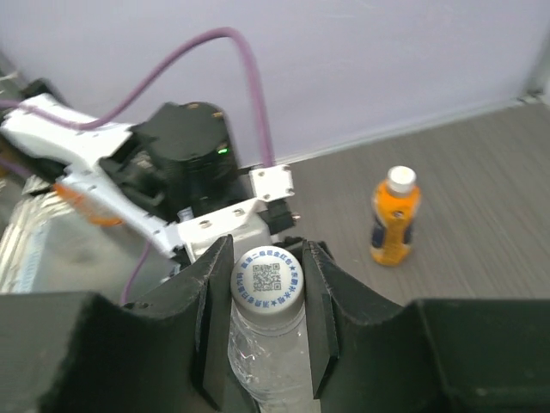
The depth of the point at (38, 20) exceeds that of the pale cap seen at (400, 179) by 0.12 m.
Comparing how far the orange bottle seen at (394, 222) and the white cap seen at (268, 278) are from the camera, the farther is the orange bottle.
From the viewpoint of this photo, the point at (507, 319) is 0.03 m away.
